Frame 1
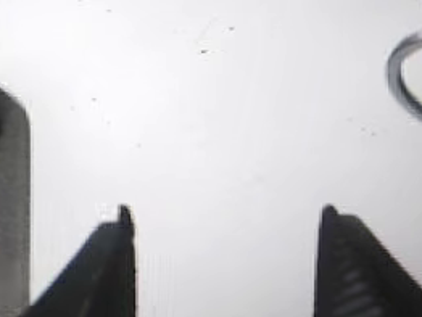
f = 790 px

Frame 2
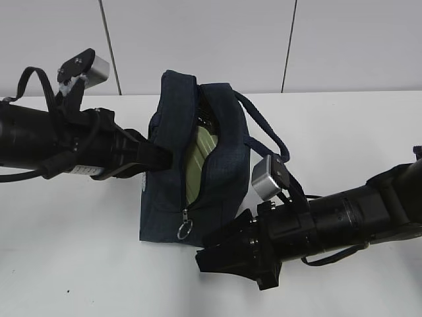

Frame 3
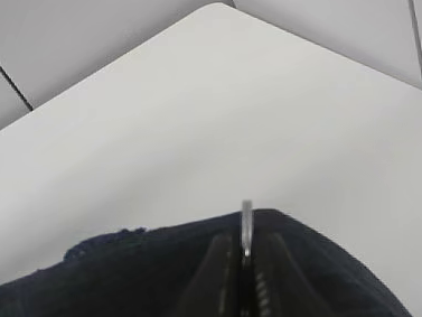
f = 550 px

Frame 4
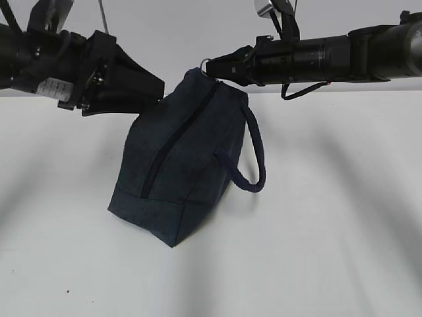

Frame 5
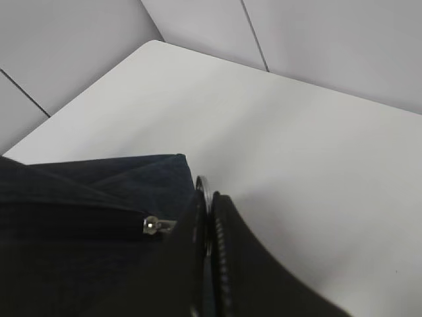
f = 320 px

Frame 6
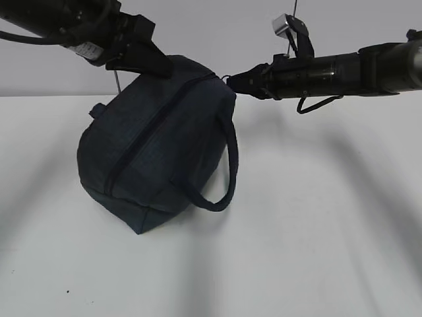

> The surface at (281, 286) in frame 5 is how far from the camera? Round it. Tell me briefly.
About 7 centimeters from the camera.
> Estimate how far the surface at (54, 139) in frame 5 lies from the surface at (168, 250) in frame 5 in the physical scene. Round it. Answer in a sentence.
My estimate is 63 centimeters.
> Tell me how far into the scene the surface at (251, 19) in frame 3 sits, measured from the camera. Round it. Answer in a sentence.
The surface at (251, 19) in frame 3 sits about 72 centimeters away.
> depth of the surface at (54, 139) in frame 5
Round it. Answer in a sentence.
It's about 63 centimeters away.
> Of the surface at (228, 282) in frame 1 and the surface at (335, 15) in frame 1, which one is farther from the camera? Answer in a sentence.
That's the surface at (335, 15) in frame 1.
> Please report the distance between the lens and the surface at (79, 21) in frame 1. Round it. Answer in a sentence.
It's 35 centimeters away.
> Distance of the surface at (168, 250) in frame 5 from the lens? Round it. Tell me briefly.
Around 8 centimeters.
